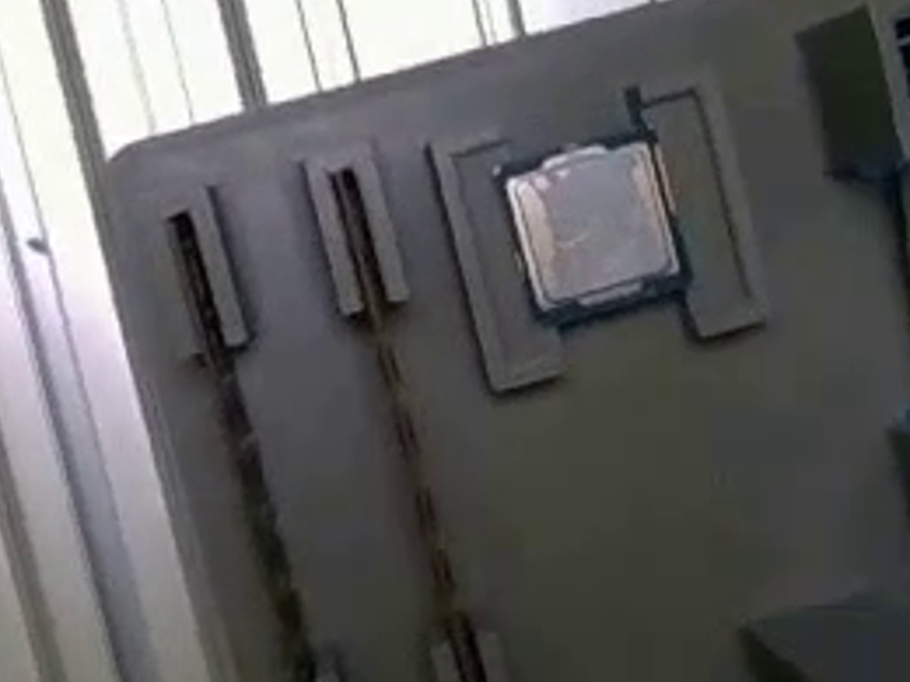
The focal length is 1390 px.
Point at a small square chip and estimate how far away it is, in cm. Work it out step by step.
Pixel: (593, 215)
Endpoints: (574, 147), (615, 309)
Span in the image = √((615 − 574)² + (309 − 147)²) = 167 px
True span ≈ 3.7 cm
Distance = focal length × true span ÷ span in the image = 1390 × 3.7 ÷ 167 = 30.8 cm
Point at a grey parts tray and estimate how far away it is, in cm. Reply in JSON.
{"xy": [663, 473], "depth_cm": 31.7}
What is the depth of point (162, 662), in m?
0.330
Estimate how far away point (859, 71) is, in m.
0.285
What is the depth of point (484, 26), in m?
0.318
